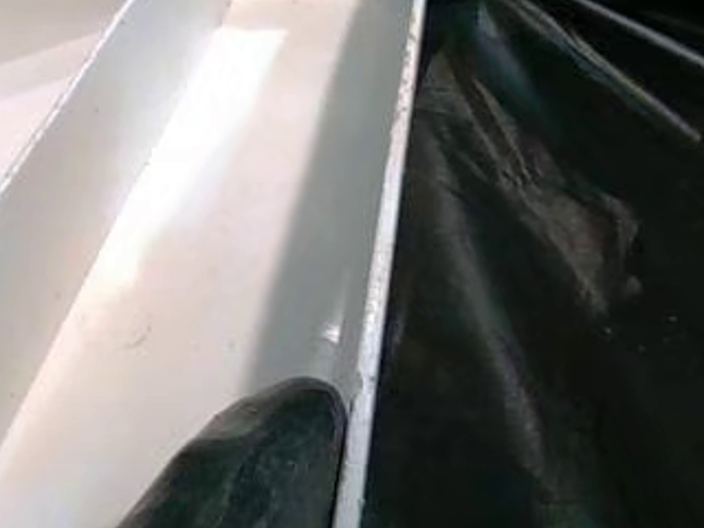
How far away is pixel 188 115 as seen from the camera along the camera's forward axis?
0.199 m

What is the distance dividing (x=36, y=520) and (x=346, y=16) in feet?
0.527

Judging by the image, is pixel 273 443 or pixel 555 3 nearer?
pixel 273 443

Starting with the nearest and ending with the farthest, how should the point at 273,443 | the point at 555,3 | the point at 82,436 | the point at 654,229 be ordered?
the point at 273,443 → the point at 82,436 → the point at 654,229 → the point at 555,3

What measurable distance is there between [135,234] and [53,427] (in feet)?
0.151

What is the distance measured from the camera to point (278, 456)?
80 millimetres

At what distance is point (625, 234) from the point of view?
0.192 m

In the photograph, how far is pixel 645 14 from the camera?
0.269 meters

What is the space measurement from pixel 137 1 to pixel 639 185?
0.385ft

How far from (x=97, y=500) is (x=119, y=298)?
0.041 metres

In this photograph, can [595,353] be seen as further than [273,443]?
Yes

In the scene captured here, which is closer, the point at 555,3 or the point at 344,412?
the point at 344,412

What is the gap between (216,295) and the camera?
158 millimetres

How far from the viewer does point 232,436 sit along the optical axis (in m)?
0.081

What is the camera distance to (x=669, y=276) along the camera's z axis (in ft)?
0.597

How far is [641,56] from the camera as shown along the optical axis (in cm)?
25.4

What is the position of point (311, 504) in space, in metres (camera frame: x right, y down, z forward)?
(-0.004, 0.022, 0.083)

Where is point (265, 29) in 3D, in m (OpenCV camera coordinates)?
(-0.021, -0.059, 0.230)

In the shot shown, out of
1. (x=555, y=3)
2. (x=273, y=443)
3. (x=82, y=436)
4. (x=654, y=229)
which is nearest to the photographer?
(x=273, y=443)

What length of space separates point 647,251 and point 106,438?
117 mm

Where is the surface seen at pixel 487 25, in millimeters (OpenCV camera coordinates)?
(39, -69, 257)

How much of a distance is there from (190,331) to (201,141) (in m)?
0.056

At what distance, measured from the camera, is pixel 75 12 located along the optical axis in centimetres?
20.8
